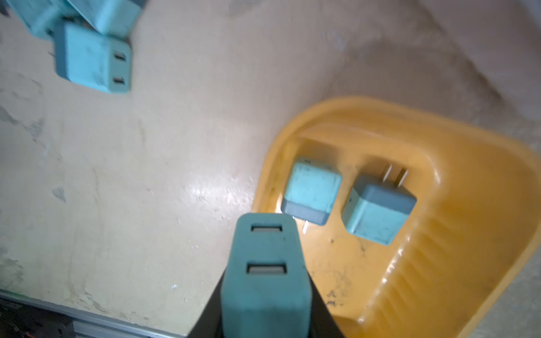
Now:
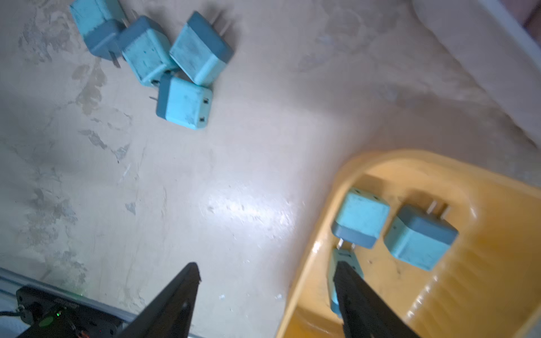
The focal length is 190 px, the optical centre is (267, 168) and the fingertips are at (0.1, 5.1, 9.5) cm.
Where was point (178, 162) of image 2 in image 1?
[104, 136]
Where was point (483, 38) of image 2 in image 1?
out of view
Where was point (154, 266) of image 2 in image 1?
[96, 258]
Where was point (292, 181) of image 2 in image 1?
[236, 153]
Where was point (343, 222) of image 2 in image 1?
[290, 197]
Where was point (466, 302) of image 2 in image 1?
[431, 275]
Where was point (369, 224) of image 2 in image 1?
[319, 197]
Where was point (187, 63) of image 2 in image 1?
[82, 3]
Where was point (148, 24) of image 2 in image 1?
out of view
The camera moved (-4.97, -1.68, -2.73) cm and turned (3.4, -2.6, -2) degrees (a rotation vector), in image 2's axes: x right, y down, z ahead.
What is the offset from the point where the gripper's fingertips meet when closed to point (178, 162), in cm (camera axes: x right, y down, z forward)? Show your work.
Same point in image 1: (104, 136)
Lens distortion: small
Without the rotation = (104, 136) rotated by (-3.4, 2.6, 2) degrees = (121, 143)
Disparity in x = 121 - 178 = -57 px
Pixels from centre = 121 - 267 = -146 px
Depth = (focal length * move right - pixels from centre * move ahead) / disparity = (190 * (-4.97) - (-146) * (-2.73)) / (-57) = (-944.3 - 398.58) / (-57) = -1342.88 / (-57) = 23.6 cm
Right of the camera = (x - centre x) * depth / focal length = (178 - 267) * 23.6 / 190 = -11.1 cm
Down from the camera = (y - centre y) * depth / focal length = (162 - 168) * 23.6 / 190 = -0.7 cm
From the fingertips = (right, down, depth) - fingertips = (-11.1, -0.7, 23.6) - (0.1, 5.1, 9.5) = (-11.2, -5.8, 14.1) cm
If I closed now, would that point be between the fingertips? no
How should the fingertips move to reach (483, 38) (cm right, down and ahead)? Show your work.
Same point in image 1: out of view, so can't triangulate
Estimated depth: about 12.0 cm
Right of the camera: about 13.7 cm
Down from the camera: about -7.7 cm
From the fingertips = (right, down, depth) - fingertips = (13.7, -7.7, 12.0) - (0.1, 5.1, 9.5) = (13.6, -12.8, 2.5) cm
If I closed now, would that point be between the fingertips? no
